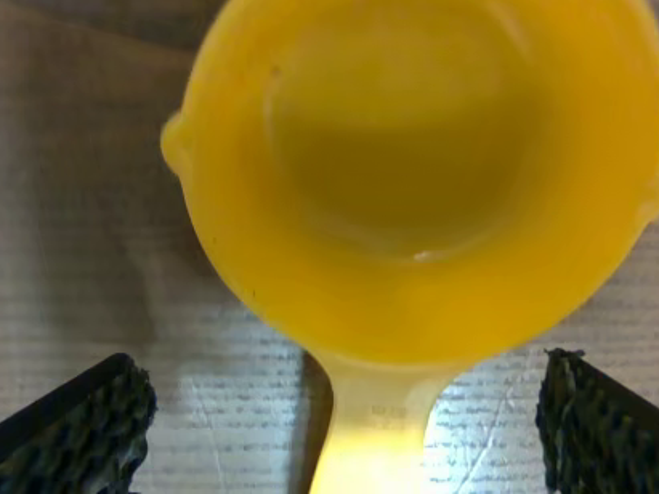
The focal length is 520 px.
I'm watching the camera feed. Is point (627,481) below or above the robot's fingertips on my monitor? Point (627,481) appears below the robot's fingertips in the 2D image.
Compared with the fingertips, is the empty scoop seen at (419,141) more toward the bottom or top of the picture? The empty scoop seen at (419,141) is closer to the top edge than the fingertips.
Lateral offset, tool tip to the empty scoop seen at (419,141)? Just about 14 mm to the right.
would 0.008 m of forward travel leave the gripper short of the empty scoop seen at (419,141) Yes.
